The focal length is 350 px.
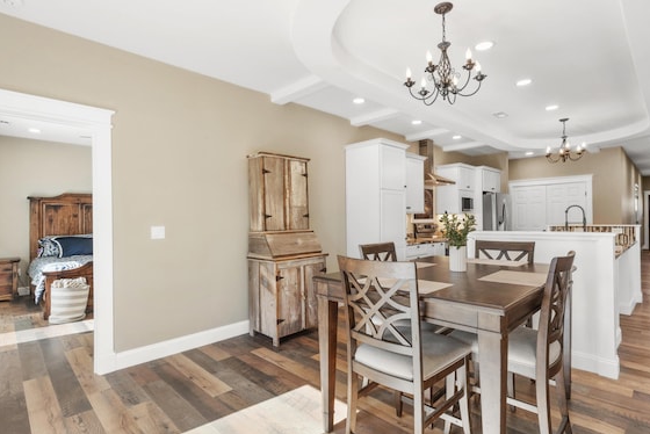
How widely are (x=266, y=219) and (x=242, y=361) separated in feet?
4.67

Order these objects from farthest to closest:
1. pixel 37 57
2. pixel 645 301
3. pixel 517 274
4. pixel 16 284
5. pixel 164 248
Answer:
pixel 16 284 > pixel 645 301 > pixel 164 248 > pixel 37 57 > pixel 517 274

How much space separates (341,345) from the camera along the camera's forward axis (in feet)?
11.3

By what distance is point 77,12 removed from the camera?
257 cm

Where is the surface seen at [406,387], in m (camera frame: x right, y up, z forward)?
(0.38, -0.78, 1.60)

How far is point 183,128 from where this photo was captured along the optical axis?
3.48 metres

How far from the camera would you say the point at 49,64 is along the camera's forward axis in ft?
9.07

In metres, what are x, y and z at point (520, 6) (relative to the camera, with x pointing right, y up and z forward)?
(1.39, 1.50, 2.48)

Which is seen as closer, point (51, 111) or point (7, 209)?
point (51, 111)

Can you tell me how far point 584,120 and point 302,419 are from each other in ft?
19.5

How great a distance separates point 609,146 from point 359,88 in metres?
6.37

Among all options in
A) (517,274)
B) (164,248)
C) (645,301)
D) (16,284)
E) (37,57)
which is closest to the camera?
(517,274)

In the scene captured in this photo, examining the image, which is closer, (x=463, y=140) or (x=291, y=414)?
(x=291, y=414)

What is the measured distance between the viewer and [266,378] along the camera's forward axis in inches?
110

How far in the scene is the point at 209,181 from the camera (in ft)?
12.0

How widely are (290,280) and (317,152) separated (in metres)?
1.86

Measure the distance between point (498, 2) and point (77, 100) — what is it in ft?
10.8

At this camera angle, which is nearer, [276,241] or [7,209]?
[276,241]

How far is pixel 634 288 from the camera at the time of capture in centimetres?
453

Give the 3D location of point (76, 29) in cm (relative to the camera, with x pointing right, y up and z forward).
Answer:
(-194, 146, 279)

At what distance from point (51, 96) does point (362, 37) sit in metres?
2.50

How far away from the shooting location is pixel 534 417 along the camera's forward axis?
2.15 meters

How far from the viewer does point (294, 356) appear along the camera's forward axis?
3.22 m
